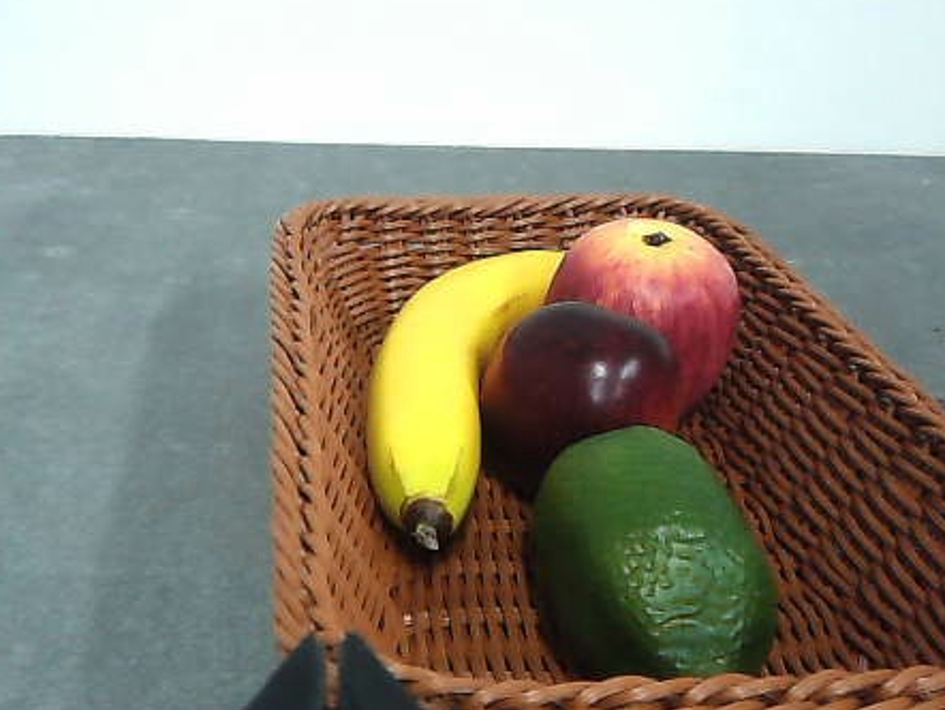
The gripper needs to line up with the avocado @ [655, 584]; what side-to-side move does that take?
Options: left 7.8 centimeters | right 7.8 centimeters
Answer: right 7.8 centimeters
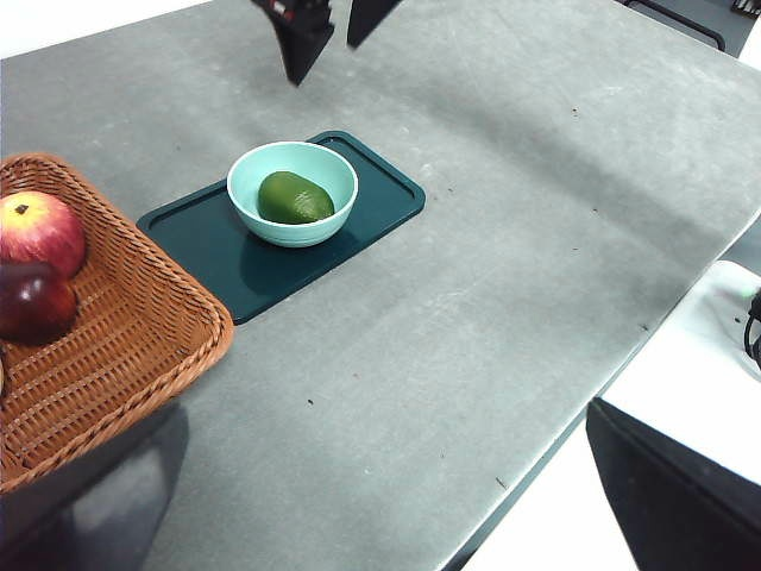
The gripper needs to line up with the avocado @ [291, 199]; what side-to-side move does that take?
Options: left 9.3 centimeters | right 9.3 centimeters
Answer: left 9.3 centimeters
